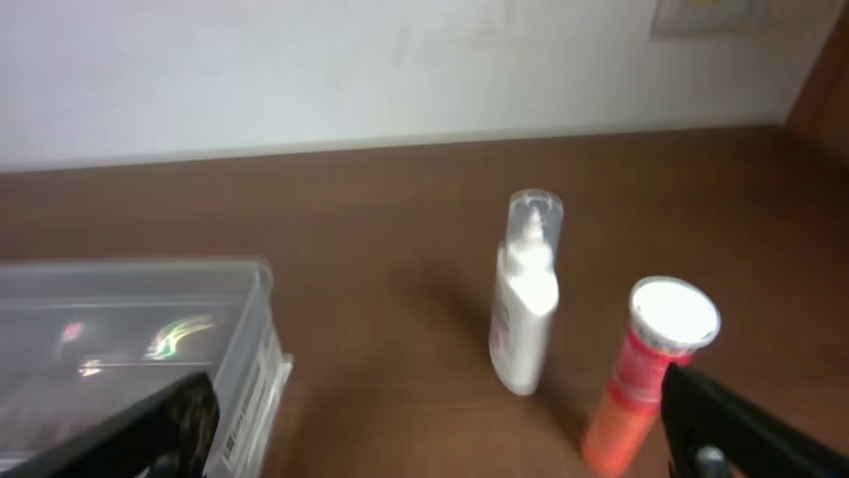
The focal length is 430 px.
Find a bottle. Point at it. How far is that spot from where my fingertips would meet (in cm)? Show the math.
Where the fingertips would meet: at (419, 395), depth ≈ 9.5 cm
Bottle: at (525, 280), depth ≈ 25.0 cm
Ahead = object depth - fingertip depth = 25.0 - 9.5 = 15.5 cm
Right of the fingertips ≈ 6.1 cm
Down from the fingertips ≈ -1.0 cm
Total distance = √(ahead² + right² + down²) = √(15.5² + 6.1² + (-1.0)²) = 16.7 cm
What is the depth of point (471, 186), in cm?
52.6
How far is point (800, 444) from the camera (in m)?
0.061
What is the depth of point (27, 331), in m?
0.325
